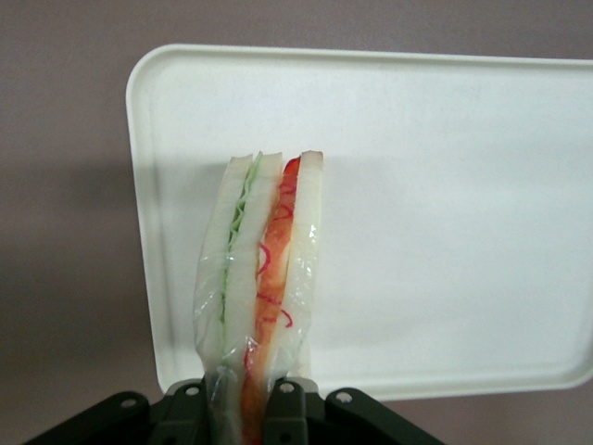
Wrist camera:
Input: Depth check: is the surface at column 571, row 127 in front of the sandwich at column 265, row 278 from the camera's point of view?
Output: Nope
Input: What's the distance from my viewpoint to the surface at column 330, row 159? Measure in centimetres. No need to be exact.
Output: ~26 cm
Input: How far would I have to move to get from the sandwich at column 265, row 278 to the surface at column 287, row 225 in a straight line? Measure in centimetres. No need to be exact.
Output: ~2 cm
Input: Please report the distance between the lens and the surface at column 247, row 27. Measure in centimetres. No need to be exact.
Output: ~23 cm
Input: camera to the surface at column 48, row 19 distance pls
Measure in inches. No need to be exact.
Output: ~9 in
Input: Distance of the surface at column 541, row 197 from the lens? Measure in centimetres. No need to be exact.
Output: ~28 cm
